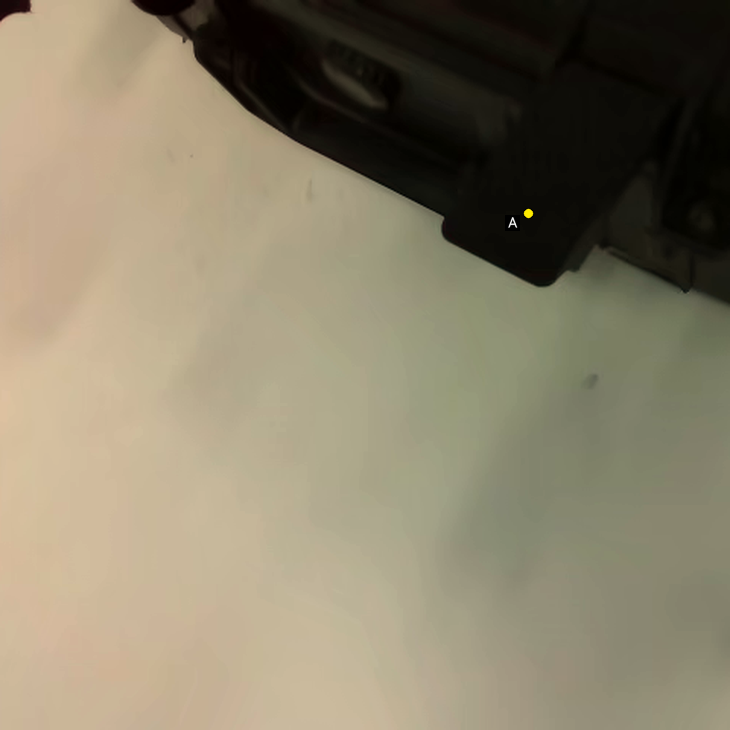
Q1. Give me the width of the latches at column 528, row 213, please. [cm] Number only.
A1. 2.5

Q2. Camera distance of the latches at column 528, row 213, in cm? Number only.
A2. 17.5

